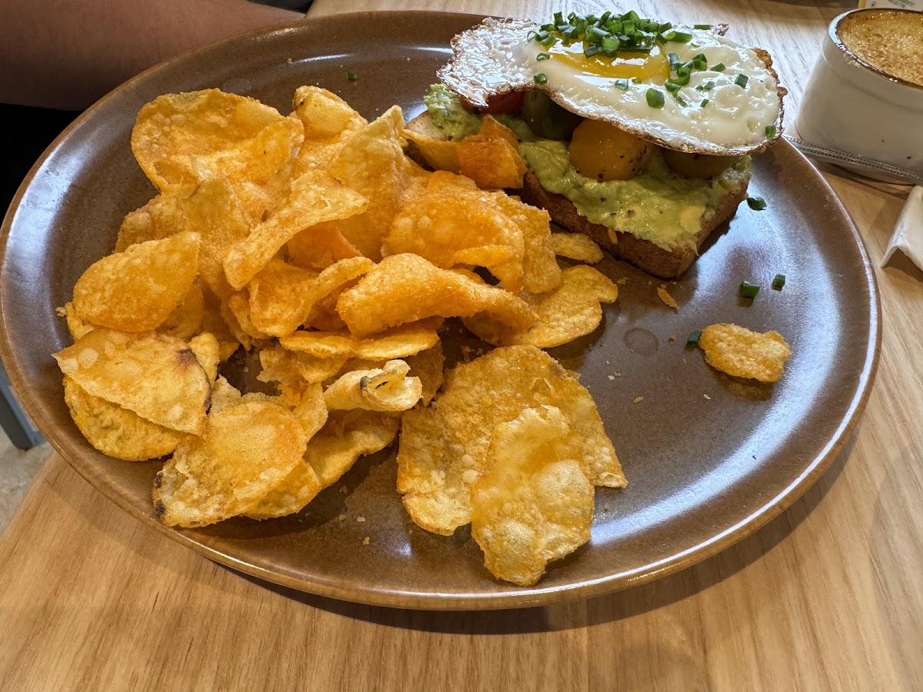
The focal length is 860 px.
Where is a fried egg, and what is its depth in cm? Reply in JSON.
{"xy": [629, 83], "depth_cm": 29.9}
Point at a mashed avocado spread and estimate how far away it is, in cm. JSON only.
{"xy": [609, 200], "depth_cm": 29.5}
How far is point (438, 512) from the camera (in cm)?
22.6
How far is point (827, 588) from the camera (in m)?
0.238
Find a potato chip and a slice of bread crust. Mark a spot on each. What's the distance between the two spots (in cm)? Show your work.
Potato chip: at (474, 421), depth ~ 24.4 cm
Slice of bread crust: at (597, 231), depth ~ 30.7 cm
Difference across the image ~ 7.7 cm
Depth difference = 30.7 - 24.4 = 6.3 cm
Straight-line distance = sqrt(difference across the image**2 + depth difference**2) = sqrt(7.7**2 + 6.3**2) = 9.9 cm
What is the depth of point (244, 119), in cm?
29.3
